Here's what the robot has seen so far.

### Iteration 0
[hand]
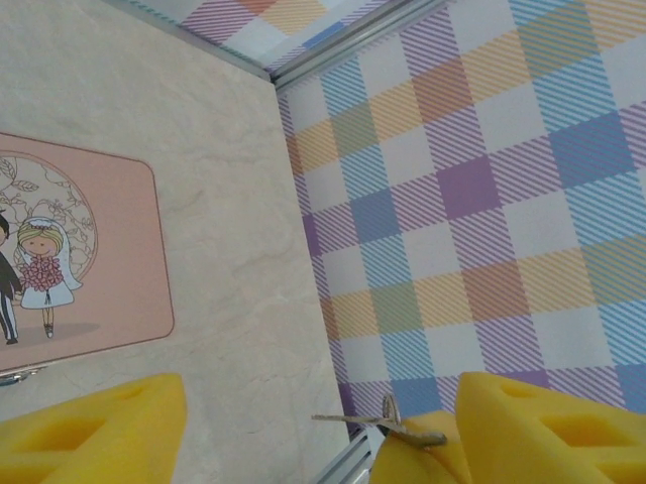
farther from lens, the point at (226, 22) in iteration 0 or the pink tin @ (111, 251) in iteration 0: the point at (226, 22) in iteration 0

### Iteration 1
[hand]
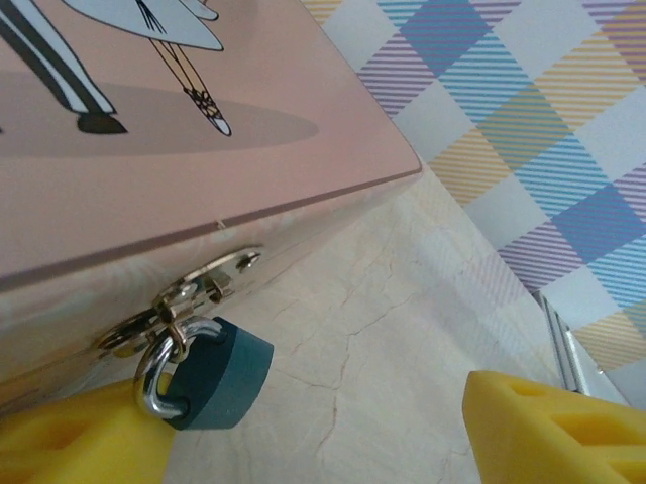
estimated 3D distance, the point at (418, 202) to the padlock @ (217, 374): 375 millimeters
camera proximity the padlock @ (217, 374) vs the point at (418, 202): the padlock @ (217, 374)
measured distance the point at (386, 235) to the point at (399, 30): 394 millimeters
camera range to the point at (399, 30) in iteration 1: 564 millimeters

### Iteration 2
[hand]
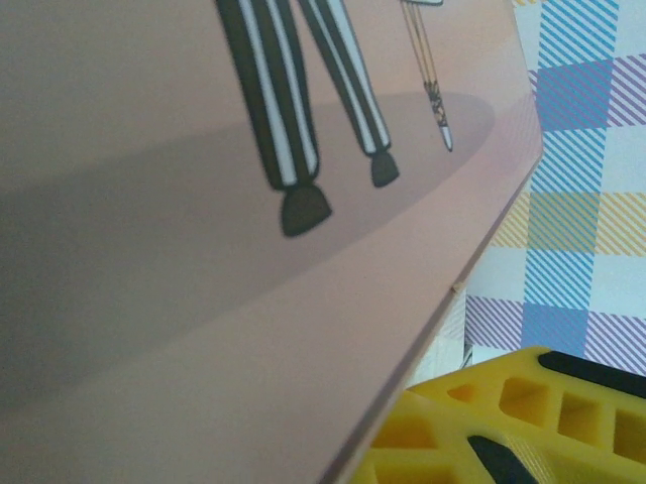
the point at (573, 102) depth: 548 millimeters
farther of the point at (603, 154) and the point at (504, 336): the point at (504, 336)

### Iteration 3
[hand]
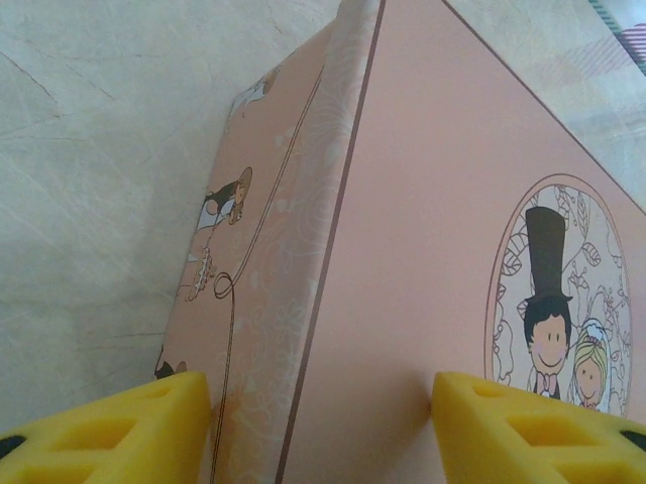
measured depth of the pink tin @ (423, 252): 99 millimeters
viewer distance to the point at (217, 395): 95 millimeters
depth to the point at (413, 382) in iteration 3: 95 millimeters
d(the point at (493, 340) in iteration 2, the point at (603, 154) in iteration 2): 328 millimeters
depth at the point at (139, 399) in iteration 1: 74 millimeters
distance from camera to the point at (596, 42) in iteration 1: 488 millimeters
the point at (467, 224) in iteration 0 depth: 664 millimeters
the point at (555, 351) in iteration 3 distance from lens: 134 millimeters
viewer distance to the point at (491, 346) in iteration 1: 344 millimeters
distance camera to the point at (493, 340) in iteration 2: 668 millimeters
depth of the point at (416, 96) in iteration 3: 101 millimeters
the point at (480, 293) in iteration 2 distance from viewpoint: 665 millimeters
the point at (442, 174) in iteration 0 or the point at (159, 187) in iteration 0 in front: the point at (159, 187) in iteration 0
